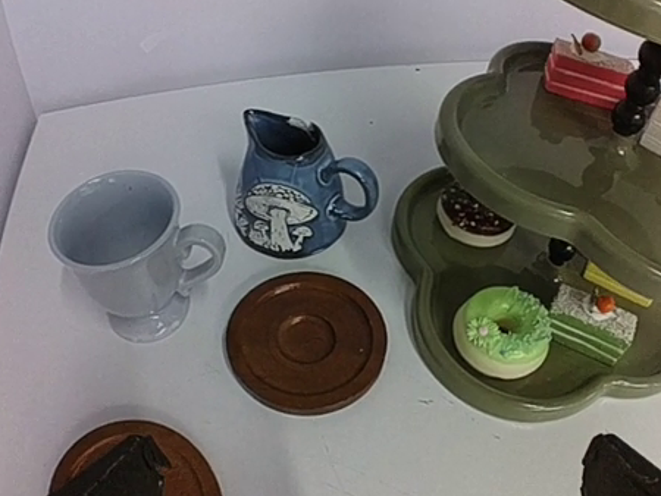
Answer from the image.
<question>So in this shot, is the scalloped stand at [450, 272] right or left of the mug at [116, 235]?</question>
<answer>Right</answer>
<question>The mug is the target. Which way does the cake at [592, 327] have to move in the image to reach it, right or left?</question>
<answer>Left</answer>
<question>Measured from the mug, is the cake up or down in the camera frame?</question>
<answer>Down</answer>
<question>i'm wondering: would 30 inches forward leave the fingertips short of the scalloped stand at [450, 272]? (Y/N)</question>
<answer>N</answer>
